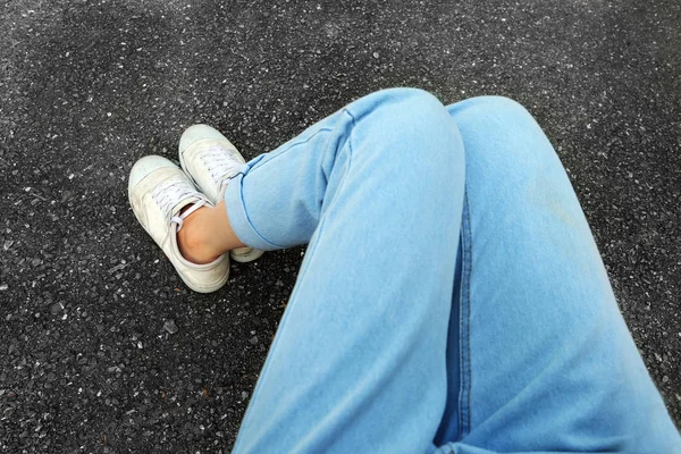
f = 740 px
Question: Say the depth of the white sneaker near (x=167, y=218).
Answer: The depth is 1147 mm.

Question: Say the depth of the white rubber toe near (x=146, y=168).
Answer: The depth is 1238 mm.

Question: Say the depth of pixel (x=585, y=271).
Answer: The depth is 823 mm.

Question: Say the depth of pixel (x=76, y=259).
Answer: The depth is 1205 mm.

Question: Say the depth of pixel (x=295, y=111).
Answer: The depth is 1369 mm.

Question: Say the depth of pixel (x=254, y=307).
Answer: The depth is 1197 mm.

